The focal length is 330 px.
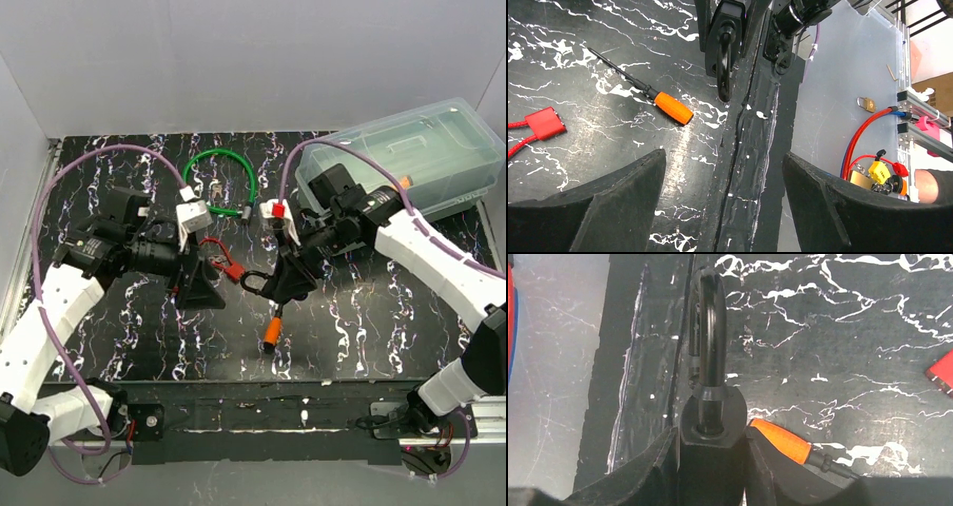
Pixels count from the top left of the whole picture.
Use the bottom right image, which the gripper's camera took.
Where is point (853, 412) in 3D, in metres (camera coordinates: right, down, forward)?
(0.119, 0.032, 0.322)

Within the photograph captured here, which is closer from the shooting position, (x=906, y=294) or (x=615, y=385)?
(x=906, y=294)

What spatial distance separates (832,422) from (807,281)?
0.501 feet

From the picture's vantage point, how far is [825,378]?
33.6cm

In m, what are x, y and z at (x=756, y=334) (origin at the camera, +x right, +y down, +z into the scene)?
(0.028, -0.049, 0.366)

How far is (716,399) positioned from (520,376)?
1.535 feet

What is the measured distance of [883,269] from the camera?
1.107 ft

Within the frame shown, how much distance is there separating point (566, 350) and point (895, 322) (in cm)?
40.9

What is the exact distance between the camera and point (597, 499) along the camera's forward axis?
0.219 feet

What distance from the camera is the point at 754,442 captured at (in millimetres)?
117

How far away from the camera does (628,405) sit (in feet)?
1.317

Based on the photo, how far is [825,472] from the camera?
309mm

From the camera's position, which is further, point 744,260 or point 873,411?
point 744,260

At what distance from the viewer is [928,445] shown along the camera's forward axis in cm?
29.8

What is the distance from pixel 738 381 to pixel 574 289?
0.283 metres

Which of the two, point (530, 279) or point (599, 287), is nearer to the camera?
point (599, 287)

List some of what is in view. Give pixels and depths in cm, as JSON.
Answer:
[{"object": "black padlock", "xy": [708, 485], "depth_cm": 11.1}]

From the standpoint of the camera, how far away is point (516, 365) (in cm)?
47.0
